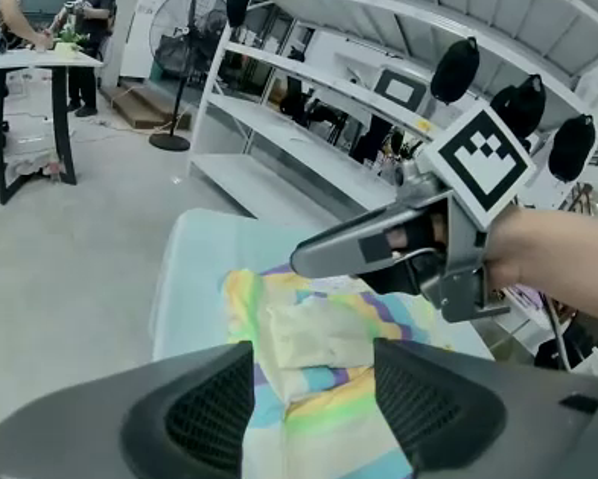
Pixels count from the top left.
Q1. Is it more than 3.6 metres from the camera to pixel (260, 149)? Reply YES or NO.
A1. NO.

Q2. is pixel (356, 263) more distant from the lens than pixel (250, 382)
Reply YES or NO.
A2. YES.

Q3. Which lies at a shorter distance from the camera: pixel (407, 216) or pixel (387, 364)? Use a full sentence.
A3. From the camera's viewpoint, the closer of pixel (407, 216) and pixel (387, 364) is pixel (387, 364).

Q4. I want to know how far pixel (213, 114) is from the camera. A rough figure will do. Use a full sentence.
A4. The distance between the lens and pixel (213, 114) is 2.21 metres.

